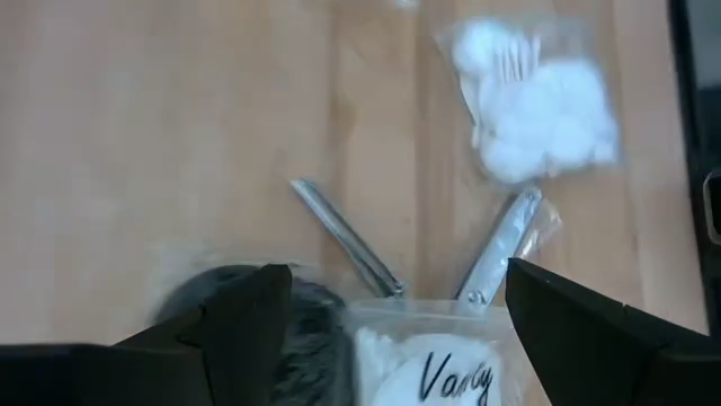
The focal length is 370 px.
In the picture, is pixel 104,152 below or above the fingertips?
above
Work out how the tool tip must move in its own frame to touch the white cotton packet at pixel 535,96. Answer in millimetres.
right 80 millimetres; up 45 millimetres; forward 102 millimetres
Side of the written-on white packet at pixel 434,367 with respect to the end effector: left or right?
right
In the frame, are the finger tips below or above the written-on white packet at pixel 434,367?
above
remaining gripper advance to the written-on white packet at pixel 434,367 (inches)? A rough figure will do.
1 inch
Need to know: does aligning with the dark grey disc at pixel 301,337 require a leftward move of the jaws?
yep
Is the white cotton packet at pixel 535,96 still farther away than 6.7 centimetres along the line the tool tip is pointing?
yep
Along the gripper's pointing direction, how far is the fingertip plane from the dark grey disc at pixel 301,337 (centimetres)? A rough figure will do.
4 centimetres
